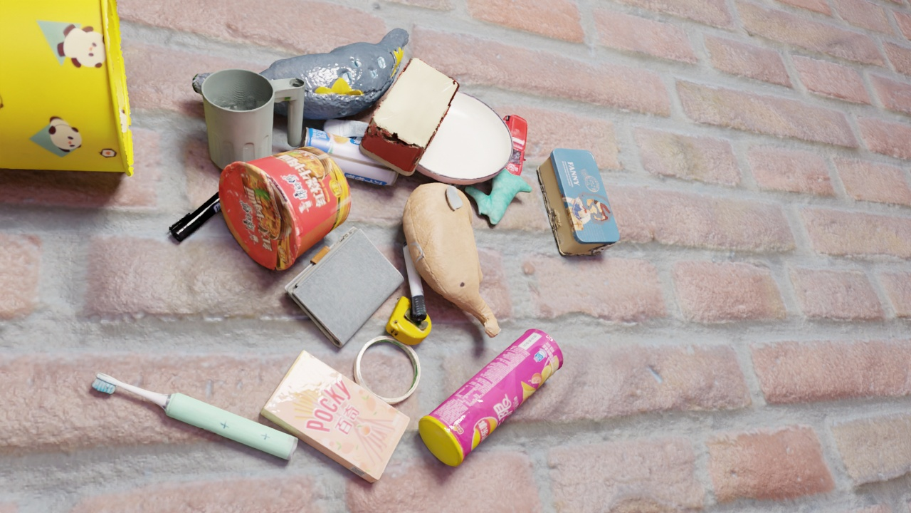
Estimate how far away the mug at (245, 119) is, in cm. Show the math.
Opposite edges: (198, 90), (305, 90)
Real size: about 13.5 cm
Size in the image = 305 - 198 = 107 px
Focal length: about 650 px
Distance = focal length * real size / size in the image = 650 * 13.5 / 107 = 82.0 cm
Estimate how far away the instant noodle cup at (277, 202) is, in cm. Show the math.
Opposite edges: (220, 203), (351, 203)
Real size: about 16.2 cm
Size in the image = 351 - 220 = 131 px
Distance = focal length * real size / size in the image = 650 * 16.2 / 131 = 80.4 cm
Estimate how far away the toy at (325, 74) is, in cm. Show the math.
Opposite edges: (259, 73), (408, 33)
Real size: about 21.7 cm
Size in the image = sqrt((408 - 259)^2 + (73 - 33)^2) = 154 px
Distance = focal length * real size / size in the image = 650 * 21.7 / 154 = 91.6 cm
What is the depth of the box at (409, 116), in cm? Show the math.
Opposite edges: (435, 68), (382, 163)
Real size: about 15.1 cm
Size in the image = sqrt((435 - 382)^2 + (163 - 68)^2) = 109 px
Distance = focal length * real size / size in the image = 650 * 15.1 / 109 = 90.0 cm
